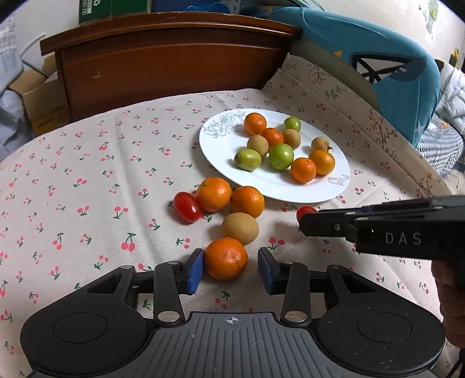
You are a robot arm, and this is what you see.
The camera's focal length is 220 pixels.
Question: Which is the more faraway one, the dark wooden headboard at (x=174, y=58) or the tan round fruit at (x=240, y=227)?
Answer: the dark wooden headboard

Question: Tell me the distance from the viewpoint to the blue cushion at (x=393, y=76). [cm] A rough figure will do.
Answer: 22 centimetres

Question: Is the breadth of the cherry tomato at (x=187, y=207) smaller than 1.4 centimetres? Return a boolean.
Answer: false

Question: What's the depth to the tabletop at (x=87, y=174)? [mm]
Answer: 212 millimetres

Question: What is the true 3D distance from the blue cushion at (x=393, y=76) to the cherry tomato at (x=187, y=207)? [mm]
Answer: 345 millimetres

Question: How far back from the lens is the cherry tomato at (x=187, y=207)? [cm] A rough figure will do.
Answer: 19 centimetres

